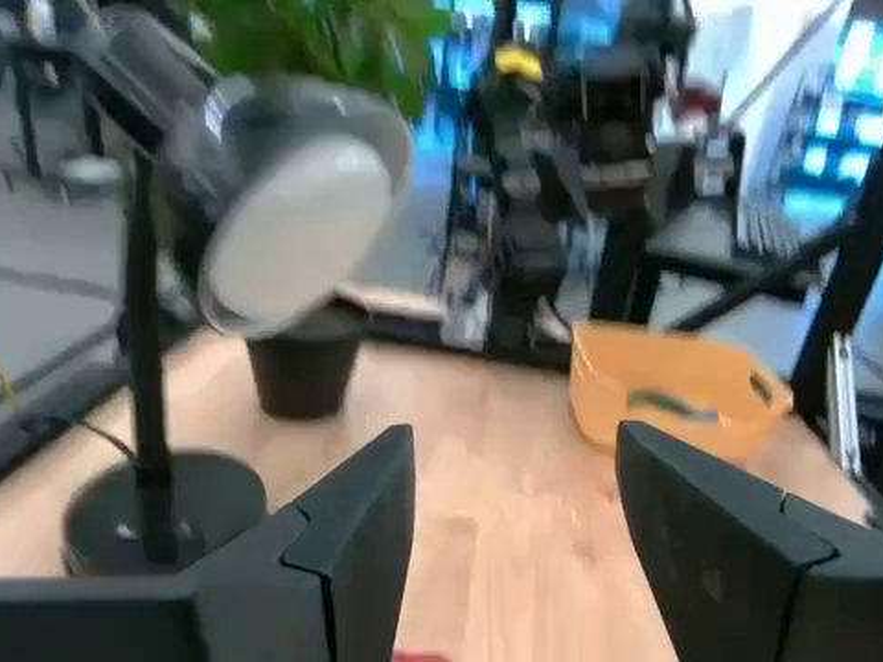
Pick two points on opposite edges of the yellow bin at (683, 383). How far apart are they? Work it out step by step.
Real size: about 21.2 cm
Edges: (570, 382), (792, 404)
Apparent size = sqrt((792 - 570)^2 + (404 - 382)^2) = 223 px
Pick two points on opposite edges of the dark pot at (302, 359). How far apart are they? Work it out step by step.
Real size: about 9.1 cm
Edges: (251, 359), (354, 359)
Apparent size = 354 - 251 = 103 px
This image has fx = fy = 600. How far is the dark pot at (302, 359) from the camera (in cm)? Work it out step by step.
Distance = focal length * real size / apparent size = 600 * 9.1 / 103 = 53.0 cm
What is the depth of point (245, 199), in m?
0.230
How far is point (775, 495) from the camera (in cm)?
7.4
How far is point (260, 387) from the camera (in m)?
0.554
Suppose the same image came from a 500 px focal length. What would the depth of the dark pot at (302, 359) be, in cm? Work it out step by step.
Distance = focal length * real size / apparent size = 500 * 9.1 / 103 = 44.2 cm
